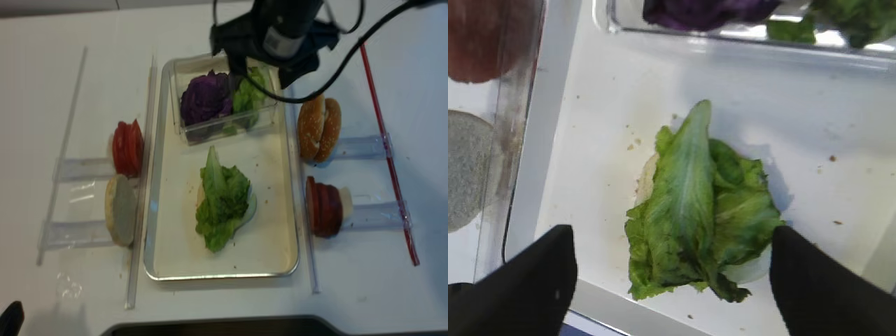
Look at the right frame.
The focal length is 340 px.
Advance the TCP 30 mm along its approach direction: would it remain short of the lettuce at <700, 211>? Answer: Yes
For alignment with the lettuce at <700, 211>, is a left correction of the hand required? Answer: No
